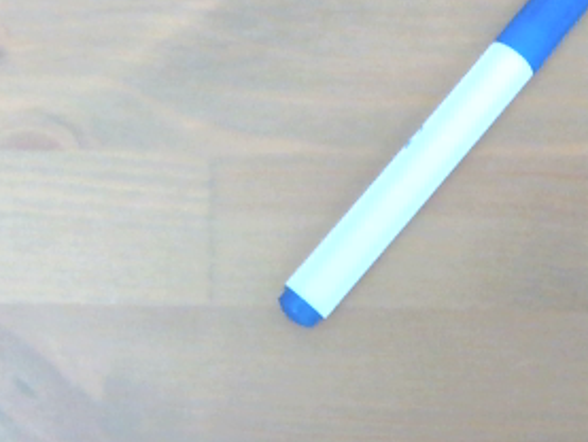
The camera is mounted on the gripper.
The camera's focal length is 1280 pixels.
| true distance the spot at (491, 404) to the spot at (81, 370) | 4.6 in |
| the spot at (506, 300) distance from viewpoint | 14.8 in |
| the spot at (491, 404) distance to camera | 14.7 in |
| the spot at (160, 173) distance from viewpoint | 14.6 in |
| the spot at (336, 5) depth value | 14.9 in |
| viewer distance to the spot at (88, 394) | 14.4 in |
| spatial distance the spot at (434, 347) to the spot at (336, 5) | 4.0 in |
